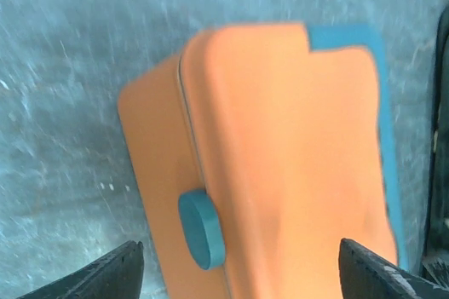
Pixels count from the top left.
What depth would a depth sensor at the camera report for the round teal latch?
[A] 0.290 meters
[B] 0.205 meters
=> B
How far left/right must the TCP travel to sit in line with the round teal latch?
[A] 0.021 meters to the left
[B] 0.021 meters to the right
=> A
